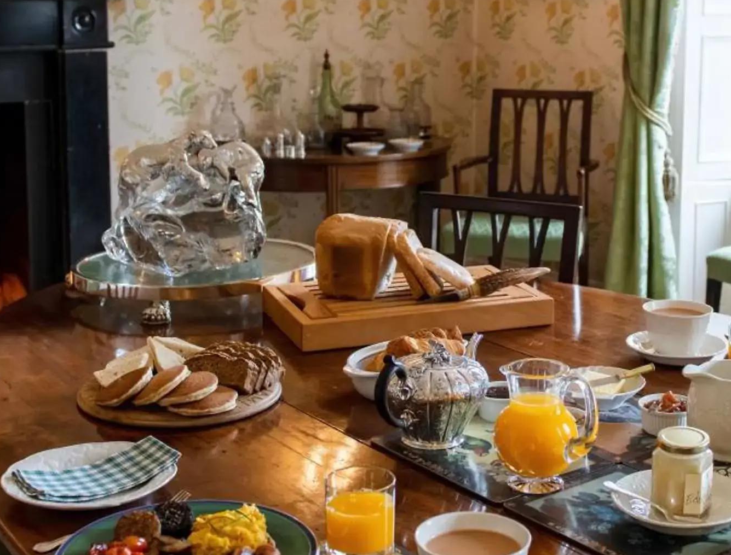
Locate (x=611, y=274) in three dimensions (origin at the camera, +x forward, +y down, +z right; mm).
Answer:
(4578, -10, 888)

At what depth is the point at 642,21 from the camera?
4.47m

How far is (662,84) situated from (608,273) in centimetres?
71

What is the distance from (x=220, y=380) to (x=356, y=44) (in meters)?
3.26

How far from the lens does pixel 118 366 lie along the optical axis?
2.02m

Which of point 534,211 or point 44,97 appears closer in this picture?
point 534,211

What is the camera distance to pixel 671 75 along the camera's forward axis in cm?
447

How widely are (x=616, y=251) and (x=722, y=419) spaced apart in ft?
9.67

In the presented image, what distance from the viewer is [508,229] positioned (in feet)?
12.6

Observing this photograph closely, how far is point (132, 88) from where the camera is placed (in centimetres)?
460

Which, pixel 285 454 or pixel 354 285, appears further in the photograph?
pixel 354 285

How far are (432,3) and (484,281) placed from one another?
3.02 meters

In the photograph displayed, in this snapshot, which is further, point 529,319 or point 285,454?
point 529,319

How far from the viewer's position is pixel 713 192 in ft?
15.4

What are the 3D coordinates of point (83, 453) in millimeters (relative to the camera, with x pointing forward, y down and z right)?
(1790, 231, -372)

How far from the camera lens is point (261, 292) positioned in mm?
2489

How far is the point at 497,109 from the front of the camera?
475cm

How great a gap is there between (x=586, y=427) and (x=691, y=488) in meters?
0.21

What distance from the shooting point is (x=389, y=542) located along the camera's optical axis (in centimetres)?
148

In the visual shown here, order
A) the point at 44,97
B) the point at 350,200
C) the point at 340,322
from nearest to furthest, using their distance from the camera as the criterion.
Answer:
1. the point at 340,322
2. the point at 44,97
3. the point at 350,200

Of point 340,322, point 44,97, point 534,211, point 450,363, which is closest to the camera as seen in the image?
point 450,363

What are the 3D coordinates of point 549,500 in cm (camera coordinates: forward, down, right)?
(162, 28, 23)

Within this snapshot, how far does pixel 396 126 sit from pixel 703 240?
1.32m
